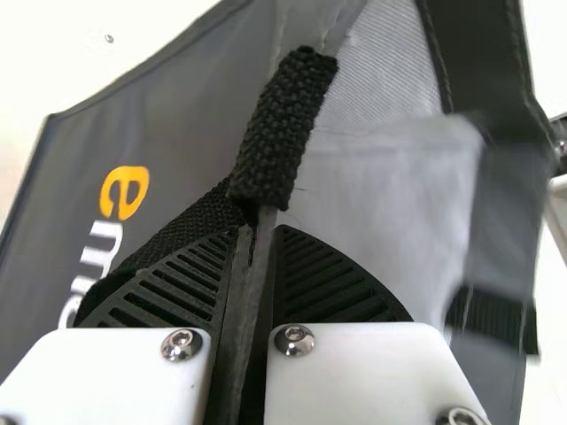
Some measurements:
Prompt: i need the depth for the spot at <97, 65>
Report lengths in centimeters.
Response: 54.7 centimeters

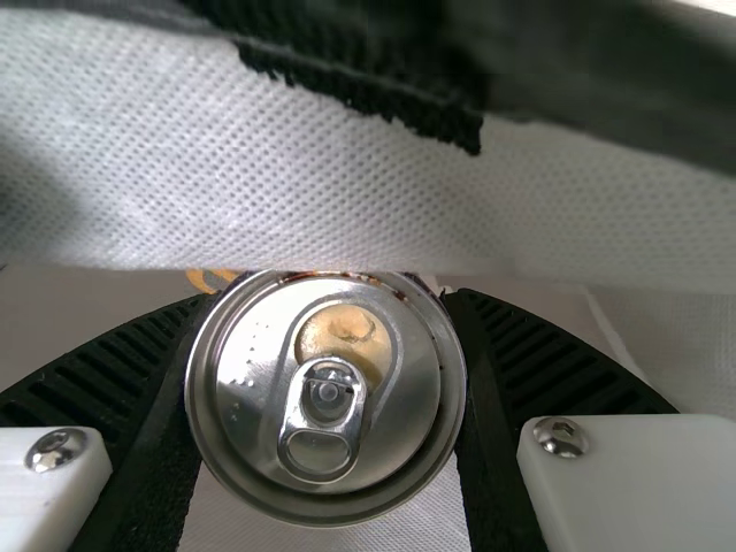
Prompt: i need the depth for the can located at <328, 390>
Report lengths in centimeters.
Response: 8.7 centimeters

